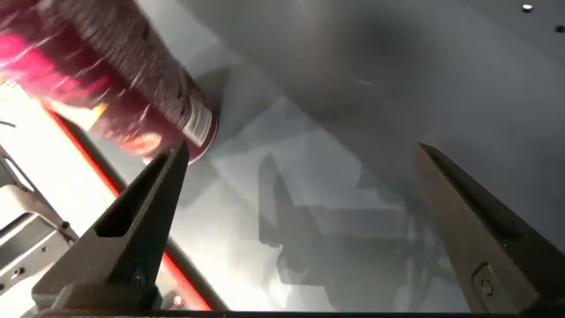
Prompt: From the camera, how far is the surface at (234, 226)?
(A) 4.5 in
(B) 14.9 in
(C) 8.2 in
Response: (C) 8.2 in

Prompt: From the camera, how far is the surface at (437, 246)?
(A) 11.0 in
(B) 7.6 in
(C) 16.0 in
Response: (B) 7.6 in

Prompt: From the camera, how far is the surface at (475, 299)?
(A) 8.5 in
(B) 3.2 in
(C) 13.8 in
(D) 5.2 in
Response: (B) 3.2 in

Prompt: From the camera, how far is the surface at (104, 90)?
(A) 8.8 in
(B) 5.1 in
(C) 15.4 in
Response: (B) 5.1 in

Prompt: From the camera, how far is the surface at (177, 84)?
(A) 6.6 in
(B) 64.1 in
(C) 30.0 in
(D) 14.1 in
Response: (A) 6.6 in

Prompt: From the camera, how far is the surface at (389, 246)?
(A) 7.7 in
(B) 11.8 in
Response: (A) 7.7 in

